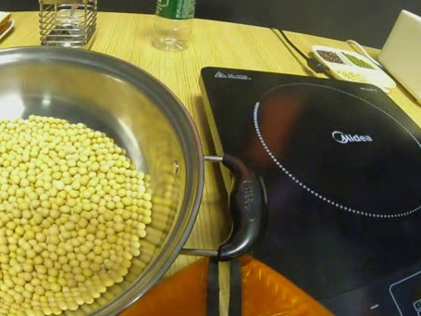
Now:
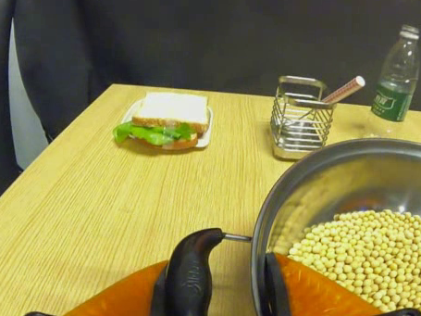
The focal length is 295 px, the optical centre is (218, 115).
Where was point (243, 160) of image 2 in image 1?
hidden
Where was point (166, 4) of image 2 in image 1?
out of view
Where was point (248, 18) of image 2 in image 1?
out of view
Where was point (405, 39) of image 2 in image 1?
out of view
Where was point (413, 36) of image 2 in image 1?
out of view
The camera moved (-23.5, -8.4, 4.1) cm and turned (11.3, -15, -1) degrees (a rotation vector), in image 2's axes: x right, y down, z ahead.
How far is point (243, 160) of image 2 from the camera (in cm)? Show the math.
Match in image 1: hidden, so can't triangulate
Estimated depth ≈ 40.6 cm
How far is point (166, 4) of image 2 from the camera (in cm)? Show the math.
Match in image 1: out of view, so can't triangulate
Estimated depth ≈ 63.4 cm
